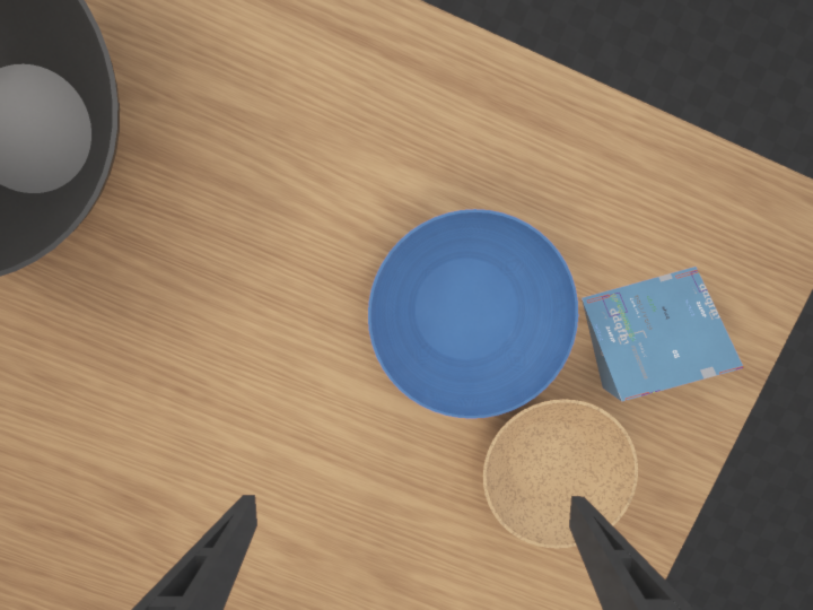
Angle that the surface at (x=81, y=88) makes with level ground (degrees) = 47 degrees
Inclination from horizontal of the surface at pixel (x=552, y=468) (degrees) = 0 degrees
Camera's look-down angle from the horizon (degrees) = 83 degrees
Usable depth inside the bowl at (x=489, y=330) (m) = 0.04 meters
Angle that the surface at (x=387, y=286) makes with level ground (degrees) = 51 degrees
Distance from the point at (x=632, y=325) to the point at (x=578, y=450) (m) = 0.10 meters
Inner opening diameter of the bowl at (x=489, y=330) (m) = 0.14 meters
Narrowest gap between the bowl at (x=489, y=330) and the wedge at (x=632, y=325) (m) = 0.03 meters
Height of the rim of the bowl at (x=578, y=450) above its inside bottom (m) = 0.03 meters
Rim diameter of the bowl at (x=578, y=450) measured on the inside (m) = 0.11 meters
